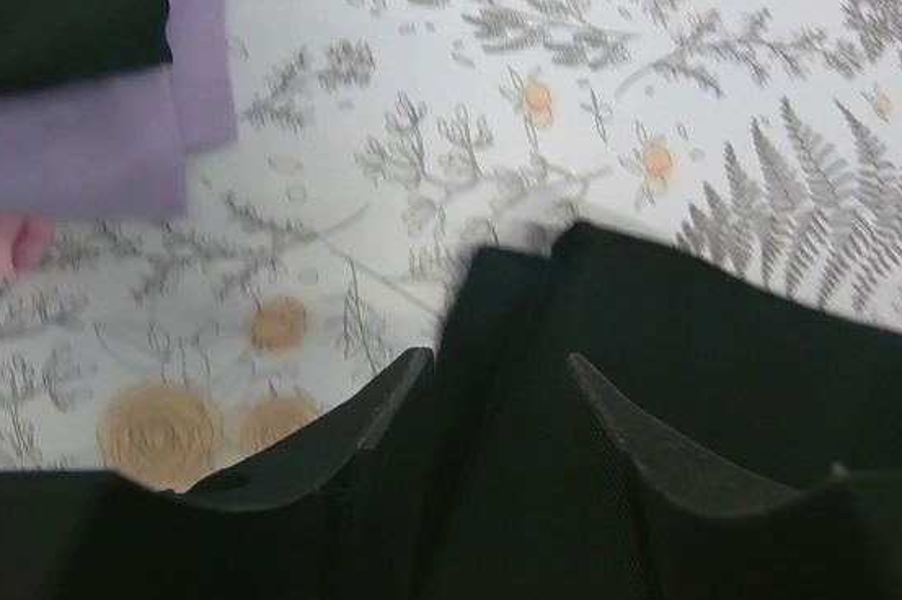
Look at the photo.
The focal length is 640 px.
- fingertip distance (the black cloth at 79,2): 0.129 m
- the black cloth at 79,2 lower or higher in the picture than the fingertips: higher
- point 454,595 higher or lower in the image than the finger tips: lower
